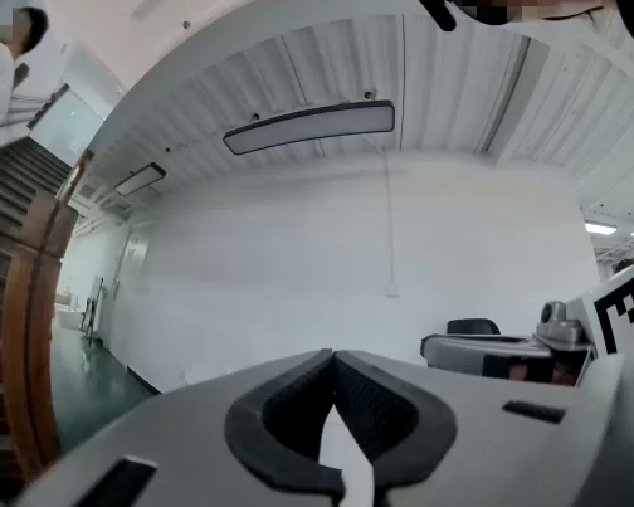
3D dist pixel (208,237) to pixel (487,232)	2566 mm
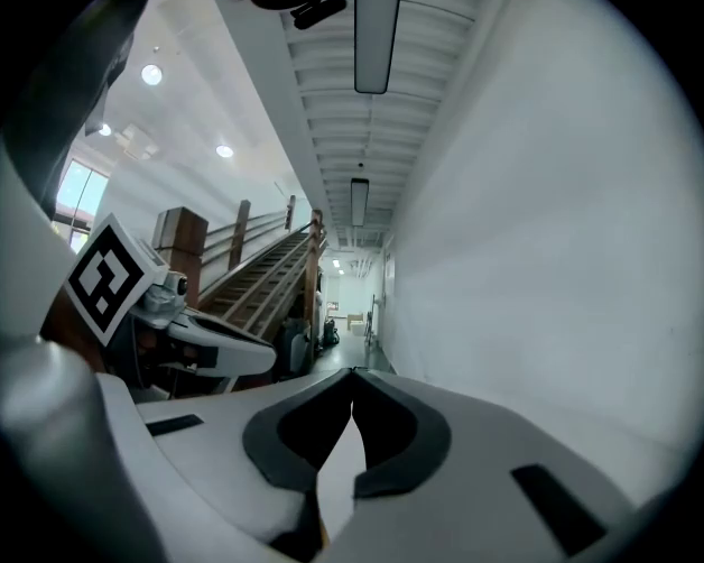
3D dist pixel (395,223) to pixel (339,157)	1505 mm
